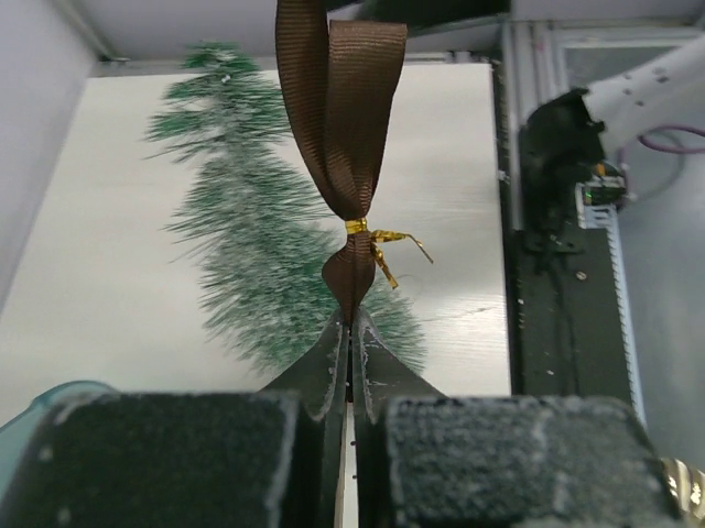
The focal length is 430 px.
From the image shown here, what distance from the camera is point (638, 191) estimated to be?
0.57m

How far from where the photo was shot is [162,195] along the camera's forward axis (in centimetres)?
65.6

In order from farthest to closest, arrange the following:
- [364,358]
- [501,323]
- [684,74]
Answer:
[501,323] → [684,74] → [364,358]

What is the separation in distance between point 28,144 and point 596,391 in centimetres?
88.3

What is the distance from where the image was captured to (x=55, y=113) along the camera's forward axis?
2.384 ft

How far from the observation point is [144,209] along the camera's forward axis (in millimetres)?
651

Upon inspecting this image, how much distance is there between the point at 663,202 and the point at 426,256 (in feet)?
1.04

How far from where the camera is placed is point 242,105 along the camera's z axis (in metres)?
0.19

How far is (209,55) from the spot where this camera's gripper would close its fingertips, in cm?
13.4

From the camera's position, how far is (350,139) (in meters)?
0.11

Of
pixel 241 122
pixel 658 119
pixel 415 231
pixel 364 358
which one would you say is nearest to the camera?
pixel 364 358

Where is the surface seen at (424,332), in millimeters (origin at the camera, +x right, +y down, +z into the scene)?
(85, 81, 536)

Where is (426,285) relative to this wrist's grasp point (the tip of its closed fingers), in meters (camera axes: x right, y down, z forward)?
(0.093, 0.006, 0.408)

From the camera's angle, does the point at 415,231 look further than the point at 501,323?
Yes

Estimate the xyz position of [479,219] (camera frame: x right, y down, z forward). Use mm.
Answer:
(168, -65, 584)

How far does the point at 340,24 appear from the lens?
0.10 m

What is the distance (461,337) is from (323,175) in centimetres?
45.0

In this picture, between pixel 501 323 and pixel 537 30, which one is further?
pixel 537 30

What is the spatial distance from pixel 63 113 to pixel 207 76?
2.408 feet

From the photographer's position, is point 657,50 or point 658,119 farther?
point 657,50

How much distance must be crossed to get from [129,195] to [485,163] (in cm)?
54.0

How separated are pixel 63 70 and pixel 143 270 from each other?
1.384 ft

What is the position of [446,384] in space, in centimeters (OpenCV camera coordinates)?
(10.7, 13.9, 51.0)

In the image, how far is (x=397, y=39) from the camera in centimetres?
10.1

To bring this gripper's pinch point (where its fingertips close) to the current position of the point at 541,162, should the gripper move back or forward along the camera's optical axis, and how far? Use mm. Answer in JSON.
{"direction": "forward", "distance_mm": 332}

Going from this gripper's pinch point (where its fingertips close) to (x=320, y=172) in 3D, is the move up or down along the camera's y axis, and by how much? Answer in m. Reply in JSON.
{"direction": "up", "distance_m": 0.043}

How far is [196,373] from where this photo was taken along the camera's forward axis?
54.9 centimetres
